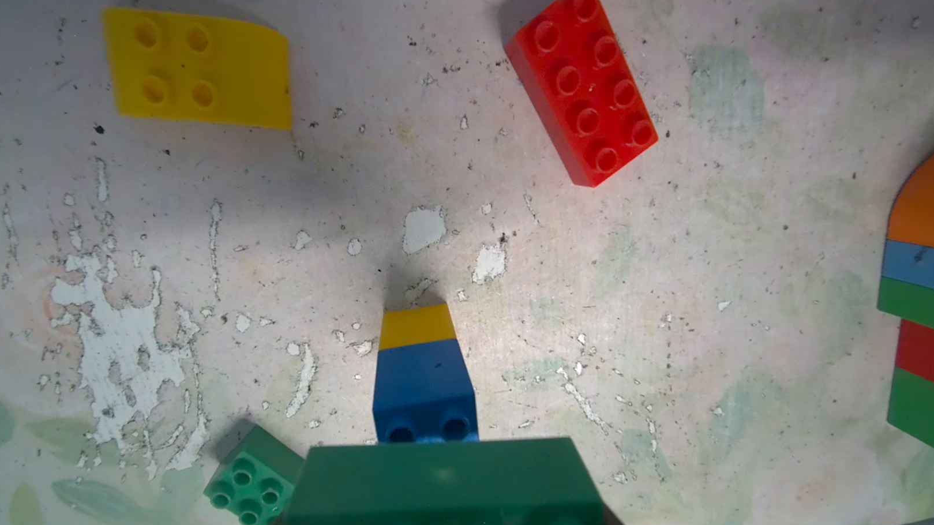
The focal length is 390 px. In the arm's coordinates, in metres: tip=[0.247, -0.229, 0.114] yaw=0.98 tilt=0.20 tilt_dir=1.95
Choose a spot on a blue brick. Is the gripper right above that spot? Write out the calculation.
Blue brick: pixel (422, 386)
Going straight down, the gripper lands at: (434, 415)
Error right in the image ~ -0.003 m
Error up in the image ~ 0.005 m
Image right, in the arm's axes = (cos(yaw), sin(yaw)) = (cos(0.98), sin(0.98)) = (0.557, 0.830)
Image up, in the arm's axes = (-sin(yaw), cos(yaw)) = (-0.830, 0.557)
Move = error right * image right + error up * image up = -0.003 * (0.557, 0.830) + 0.005 * (-0.830, 0.557) = (-0.006, 0.000) m
Goal = tip + move = (0.247, -0.229) + (-0.006, 0.000) = (0.241, -0.229) m
Length of the move = sqrt((-0.006)**2 + 0.000**2) = 0.006 m
Lined up (within 0.02 m)? 0.006 < 0.02, so yes
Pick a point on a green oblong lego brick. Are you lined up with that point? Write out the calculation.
Green oblong lego brick: pixel (443, 511)
Going straight down, the gripper lands at: (434, 415)
Error right in the image ~ -0.003 m
Error up in the image ~ 0.022 m (measured in the arm's xy plane; from this camera angle, the point appears below the landing spot)
Image right, in the arm's axes = (cos(yaw), sin(yaw)) = (cos(0.98), sin(0.98)) = (0.557, 0.830)
Image up, in the arm's axes = (-sin(yaw), cos(yaw)) = (-0.830, 0.557)
Move = error right * image right + error up * image up = -0.003 * (0.557, 0.830) + 0.022 * (-0.830, 0.557) = (-0.020, 0.010) m
Goal = tip + move = (0.247, -0.229) + (-0.020, 0.010) = (0.227, -0.219) m
Length of the move = sqrt((-0.020)**2 + 0.010**2) = 0.022 m
Lined up (within 0.02 m)? 0.022 >= 0.02, so no
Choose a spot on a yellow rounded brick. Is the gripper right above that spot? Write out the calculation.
Yellow rounded brick: pixel (197, 68)
Going straight down, the gripper lands at: (434, 415)
Error right in the image ~ -0.078 m
Error up in the image ~ 0.104 m
Image right, in the arm's axes = (cos(yaw), sin(yaw)) = (cos(0.98), sin(0.98)) = (0.557, 0.830)
Image up, in the arm's axes = (-sin(yaw), cos(yaw)) = (-0.830, 0.557)
Move = error right * image right + error up * image up = -0.078 * (0.557, 0.830) + 0.104 * (-0.830, 0.557) = (-0.130, -0.007) m
Goal = tip + move = (0.247, -0.229) + (-0.130, -0.007) = (0.117, -0.236) m
Length of the move = sqrt((-0.130)**2 + (-0.007)**2) = 0.130 m
Lined up (within 0.02 m)? 0.130 >= 0.02, so no
